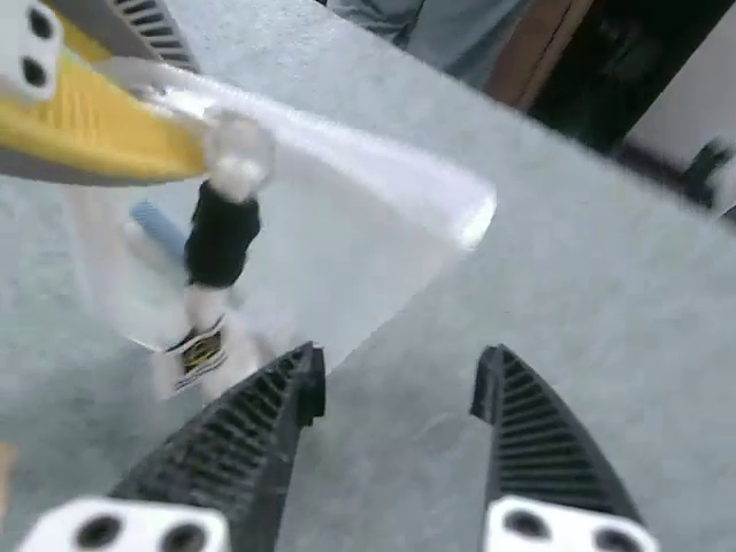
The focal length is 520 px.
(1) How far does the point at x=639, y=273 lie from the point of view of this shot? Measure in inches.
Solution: About 16.8in from the camera.
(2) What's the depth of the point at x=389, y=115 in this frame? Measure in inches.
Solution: 18.6in.
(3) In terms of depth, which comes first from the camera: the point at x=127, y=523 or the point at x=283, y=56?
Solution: the point at x=127, y=523
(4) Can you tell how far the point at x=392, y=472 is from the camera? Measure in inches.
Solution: The camera is 12.0in from the point at x=392, y=472.
